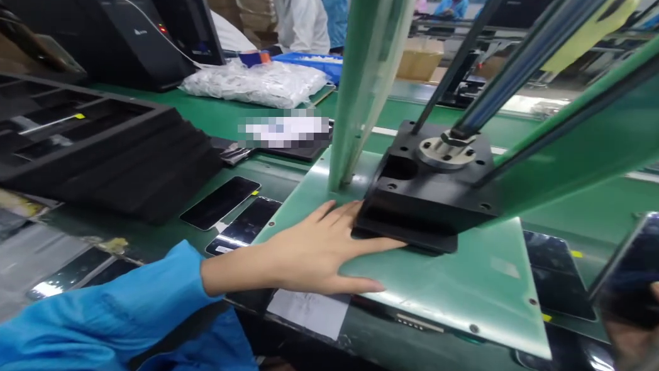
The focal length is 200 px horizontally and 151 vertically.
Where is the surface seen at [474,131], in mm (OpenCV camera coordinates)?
(114, -56, 164)

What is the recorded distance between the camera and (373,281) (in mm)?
179

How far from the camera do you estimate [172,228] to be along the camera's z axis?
1.123 feet

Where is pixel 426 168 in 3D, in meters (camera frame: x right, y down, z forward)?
(0.090, -0.021, 0.189)

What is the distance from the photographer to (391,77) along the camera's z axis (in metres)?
0.188

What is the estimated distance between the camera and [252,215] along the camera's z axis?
37.1 cm

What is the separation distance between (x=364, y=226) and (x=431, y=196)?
84 millimetres

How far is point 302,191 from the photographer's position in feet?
0.927

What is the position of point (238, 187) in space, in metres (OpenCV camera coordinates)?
(-0.197, 0.007, 0.416)

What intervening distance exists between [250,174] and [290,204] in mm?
236

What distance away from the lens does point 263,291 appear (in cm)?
27.2

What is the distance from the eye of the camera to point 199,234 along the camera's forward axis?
0.336 metres

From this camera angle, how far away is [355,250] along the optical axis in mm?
194

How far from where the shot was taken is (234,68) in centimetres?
82.0
